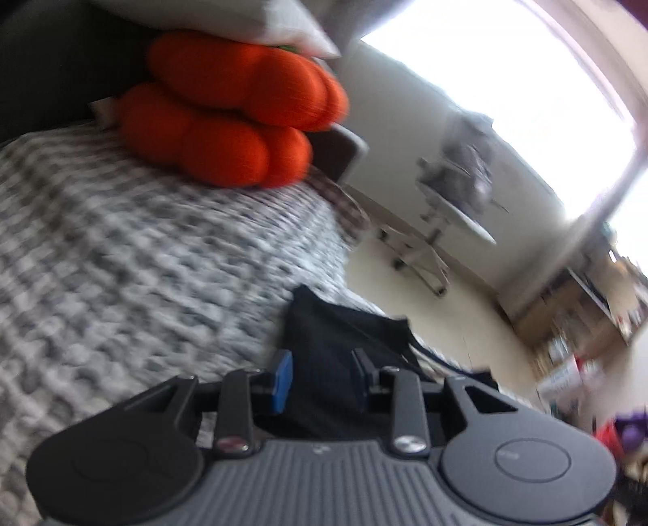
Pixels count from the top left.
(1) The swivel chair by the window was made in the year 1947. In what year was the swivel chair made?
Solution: The swivel chair was made in 1947.
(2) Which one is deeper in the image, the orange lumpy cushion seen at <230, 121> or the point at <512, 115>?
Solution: the point at <512, 115>
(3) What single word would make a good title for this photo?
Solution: Bedroom
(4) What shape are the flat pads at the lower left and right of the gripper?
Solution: They are rounded, almost like discs.
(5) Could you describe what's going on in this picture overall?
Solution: A dark gripper reaches into a bright, tilted view of a room, over a piece of black fabric on a grey and white checked cover. Two lumpy orange cushions are stacked further back beneath a pale pillow. Beyond them are a swivel chair by a sunlit window and some cluttered shelving on the right.
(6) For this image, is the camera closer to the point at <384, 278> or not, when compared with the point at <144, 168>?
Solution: no
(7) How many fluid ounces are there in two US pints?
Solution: There are 32 US fluid ounces in two US pints.
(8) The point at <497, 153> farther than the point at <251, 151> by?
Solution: 1377 millimetres
